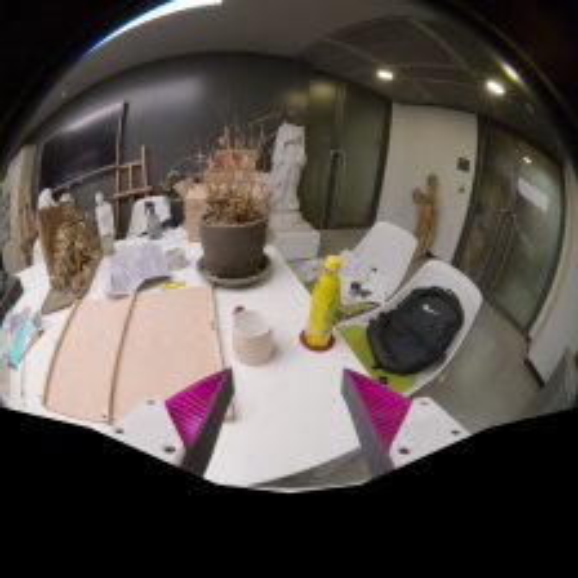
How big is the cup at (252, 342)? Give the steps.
Actual size ≈ 12.1 cm
Edges: (252, 310), (252, 365)
Size in pixels = 365 - 310 = 55 px
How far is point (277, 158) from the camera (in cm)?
213.1
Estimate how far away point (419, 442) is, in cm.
6.4
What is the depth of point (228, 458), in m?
0.30
